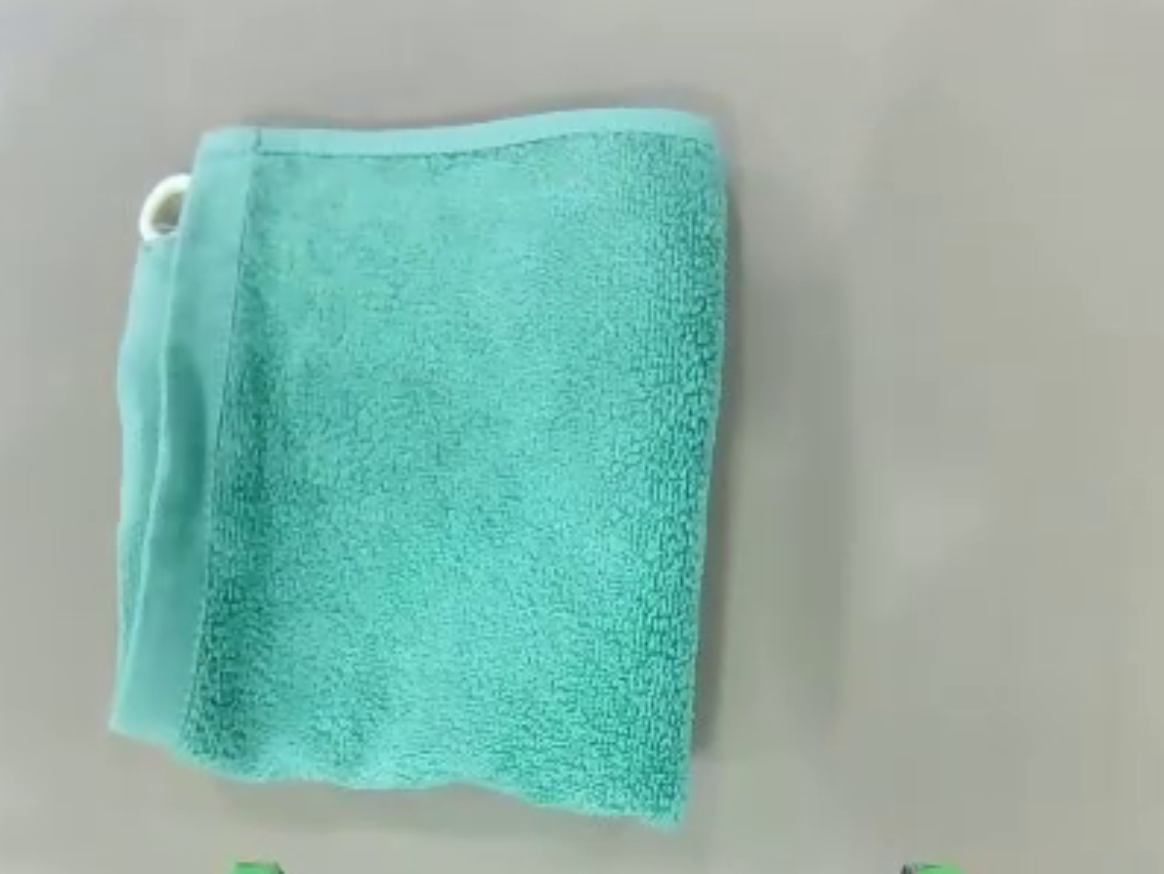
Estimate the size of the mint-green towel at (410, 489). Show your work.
Actual size ~ 19.4 cm
Edge pixels: (386, 788), (439, 130)
Size in the image = sqrt((439 - 386)**2 + (788 - 130)**2) = 660 px
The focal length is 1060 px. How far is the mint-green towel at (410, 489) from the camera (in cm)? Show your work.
Depth = focal length * actual size / size in the image = 1060 * 19.4 / 660 = 31.2 cm
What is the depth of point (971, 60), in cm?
25.9
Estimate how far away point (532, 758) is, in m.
0.29
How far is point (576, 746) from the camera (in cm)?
29.1
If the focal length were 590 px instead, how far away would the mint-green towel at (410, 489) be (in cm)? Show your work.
Depth = focal length * actual size / size in the image = 590 * 19.4 / 660 = 17.3 cm
